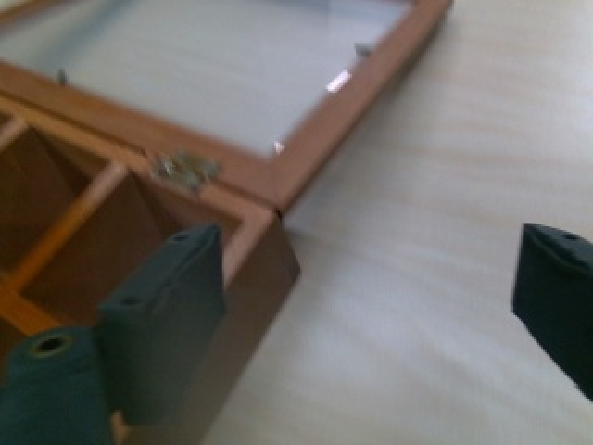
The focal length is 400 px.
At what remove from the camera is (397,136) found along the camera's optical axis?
0.675 feet

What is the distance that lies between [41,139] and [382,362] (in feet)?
0.57

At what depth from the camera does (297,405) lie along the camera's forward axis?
0.15 m

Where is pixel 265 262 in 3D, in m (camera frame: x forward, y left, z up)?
(0.145, 0.010, -0.014)

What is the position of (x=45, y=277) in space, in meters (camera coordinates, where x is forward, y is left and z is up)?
(0.142, 0.083, -0.018)

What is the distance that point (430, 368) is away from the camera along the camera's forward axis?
14.7 centimetres

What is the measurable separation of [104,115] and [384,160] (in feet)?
0.42

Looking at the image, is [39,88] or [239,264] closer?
[239,264]

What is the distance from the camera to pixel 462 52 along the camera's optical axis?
228 mm

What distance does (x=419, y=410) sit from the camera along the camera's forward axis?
0.463 feet

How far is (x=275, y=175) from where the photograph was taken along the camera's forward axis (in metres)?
0.15

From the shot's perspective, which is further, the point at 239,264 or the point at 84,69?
the point at 84,69

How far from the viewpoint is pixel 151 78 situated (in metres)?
0.27

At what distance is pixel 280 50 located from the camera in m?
0.26

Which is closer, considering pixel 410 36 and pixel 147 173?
pixel 147 173

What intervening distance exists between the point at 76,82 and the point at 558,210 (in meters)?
0.30

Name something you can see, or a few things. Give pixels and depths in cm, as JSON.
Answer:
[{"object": "lid", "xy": [210, 63], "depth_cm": 26.5}]

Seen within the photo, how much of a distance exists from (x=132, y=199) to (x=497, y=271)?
0.491 ft
